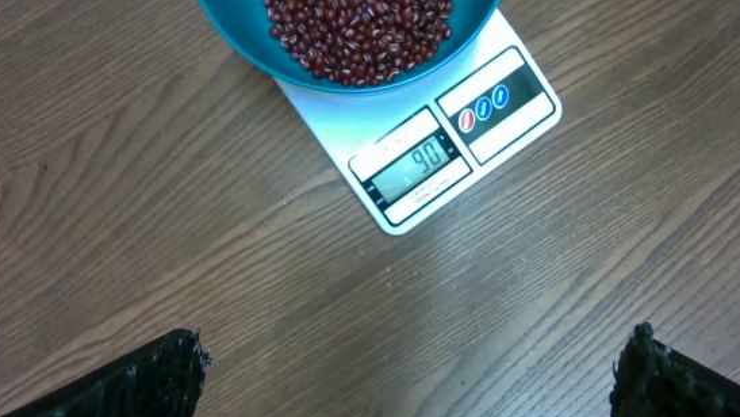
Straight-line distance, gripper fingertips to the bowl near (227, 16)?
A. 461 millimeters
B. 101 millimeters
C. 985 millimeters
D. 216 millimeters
D. 216 millimeters

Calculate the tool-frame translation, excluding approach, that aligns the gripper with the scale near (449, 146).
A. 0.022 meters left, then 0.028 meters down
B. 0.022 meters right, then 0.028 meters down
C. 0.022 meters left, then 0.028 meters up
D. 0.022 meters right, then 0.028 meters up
B. 0.022 meters right, then 0.028 meters down

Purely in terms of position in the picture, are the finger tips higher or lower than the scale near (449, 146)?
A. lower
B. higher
A. lower

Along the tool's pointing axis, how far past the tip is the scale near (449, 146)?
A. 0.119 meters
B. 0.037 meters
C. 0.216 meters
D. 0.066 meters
C. 0.216 meters

